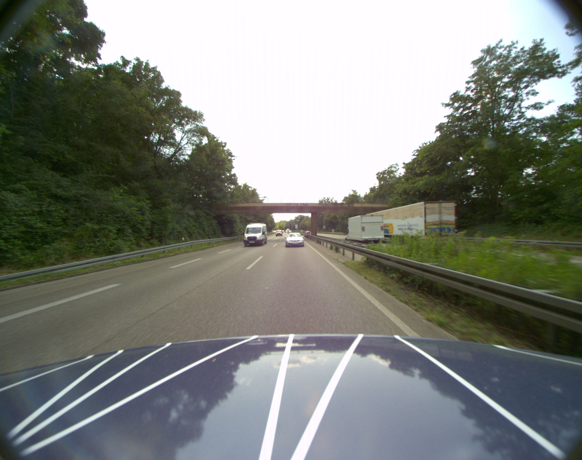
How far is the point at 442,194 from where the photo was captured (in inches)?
1050

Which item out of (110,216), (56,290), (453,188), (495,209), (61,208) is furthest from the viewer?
(453,188)

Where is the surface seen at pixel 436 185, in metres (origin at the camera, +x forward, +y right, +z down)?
(23.76, 16.75, -5.42)

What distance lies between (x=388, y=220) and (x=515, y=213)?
43.7 ft

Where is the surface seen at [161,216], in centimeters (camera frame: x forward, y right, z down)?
(1871, -1197, -147)

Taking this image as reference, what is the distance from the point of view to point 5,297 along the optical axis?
5842 millimetres

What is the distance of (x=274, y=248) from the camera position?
1896cm

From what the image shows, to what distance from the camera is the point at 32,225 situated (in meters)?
9.00

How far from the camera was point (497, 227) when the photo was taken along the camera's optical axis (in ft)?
67.6

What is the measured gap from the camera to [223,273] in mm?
8447

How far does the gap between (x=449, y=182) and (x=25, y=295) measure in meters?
31.8

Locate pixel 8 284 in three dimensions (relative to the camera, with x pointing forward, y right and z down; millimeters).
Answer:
(6371, -8854, 1612)

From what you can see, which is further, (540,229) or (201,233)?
(201,233)

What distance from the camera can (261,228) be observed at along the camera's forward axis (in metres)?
23.1

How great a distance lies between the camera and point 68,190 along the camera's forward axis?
1206 centimetres

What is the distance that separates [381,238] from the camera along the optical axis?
1727 cm

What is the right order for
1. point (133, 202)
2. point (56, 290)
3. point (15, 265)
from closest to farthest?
point (56, 290) → point (15, 265) → point (133, 202)

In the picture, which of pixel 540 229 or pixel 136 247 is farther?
pixel 540 229

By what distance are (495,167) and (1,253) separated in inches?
1538

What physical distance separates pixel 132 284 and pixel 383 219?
1718 cm

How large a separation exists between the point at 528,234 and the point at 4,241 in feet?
109

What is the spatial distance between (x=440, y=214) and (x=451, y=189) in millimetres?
11870

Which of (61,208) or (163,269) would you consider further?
(61,208)
